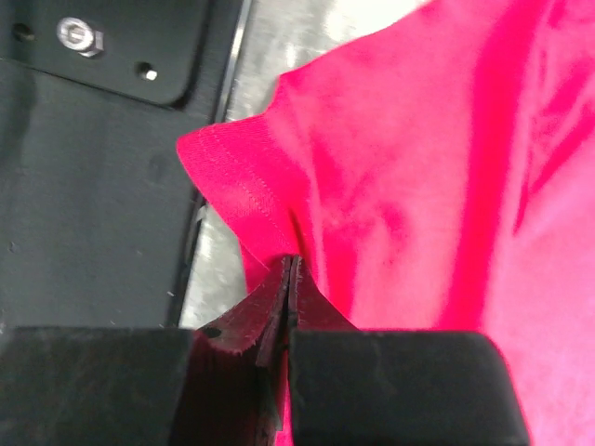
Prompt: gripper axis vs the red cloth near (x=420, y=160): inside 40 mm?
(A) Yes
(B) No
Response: B

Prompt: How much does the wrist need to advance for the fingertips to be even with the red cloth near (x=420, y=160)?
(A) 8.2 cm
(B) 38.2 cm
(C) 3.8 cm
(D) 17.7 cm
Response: C

